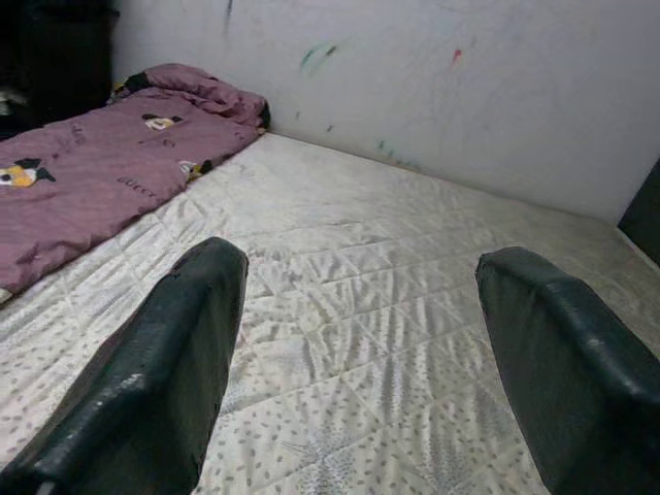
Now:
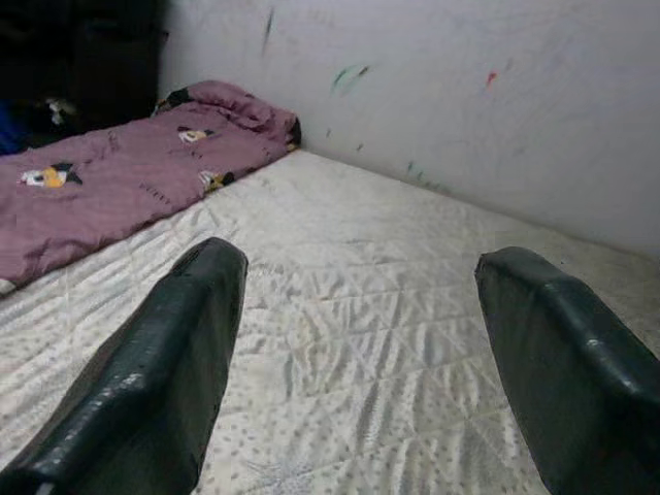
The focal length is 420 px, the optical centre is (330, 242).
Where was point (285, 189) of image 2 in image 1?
[264, 174]
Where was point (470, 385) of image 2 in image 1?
[472, 350]
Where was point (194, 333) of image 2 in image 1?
on the gripper
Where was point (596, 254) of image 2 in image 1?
[557, 220]
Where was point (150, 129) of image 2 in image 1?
[113, 118]
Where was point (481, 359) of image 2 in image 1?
[477, 326]
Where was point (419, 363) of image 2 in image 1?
[424, 335]
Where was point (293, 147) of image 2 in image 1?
[263, 131]
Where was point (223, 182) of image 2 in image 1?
[201, 170]
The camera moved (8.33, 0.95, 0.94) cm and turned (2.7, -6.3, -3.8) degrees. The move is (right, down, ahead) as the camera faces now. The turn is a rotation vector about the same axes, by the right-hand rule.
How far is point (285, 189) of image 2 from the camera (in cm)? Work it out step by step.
In image 1: (264, 174)
Lens distortion: small
Corrected for the turn = (264, 174) rotated by (-2.7, 6.3, 3.8) degrees = (315, 192)
Parallax in x = 315 - 285 = 30 px
Pixels from centre = 315 - 330 = -15 px
Depth = (focal length * move right - pixels from centre * move ahead) / parallax = (420 * 8.33 - (-15) * 0.94) / 30 = (3498.6 - (-14.1)) / 30 = 3512.7 / 30 = 117.1 cm
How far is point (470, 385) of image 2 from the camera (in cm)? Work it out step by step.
In image 1: (472, 350)
Lens distortion: small
Corrected for the turn = (472, 350) rotated by (-2.7, 6.3, 3.8) degrees = (519, 388)
Parallax in x = 519 - 470 = 49 px
Pixels from centre = 519 - 330 = 189 px
Depth = (focal length * move right - pixels from centre * move ahead) / parallax = (420 * 8.33 - 189 * 0.94) / 49 = (3498.6 - 177.66) / 49 = 3320.94 / 49 = 67.8 cm
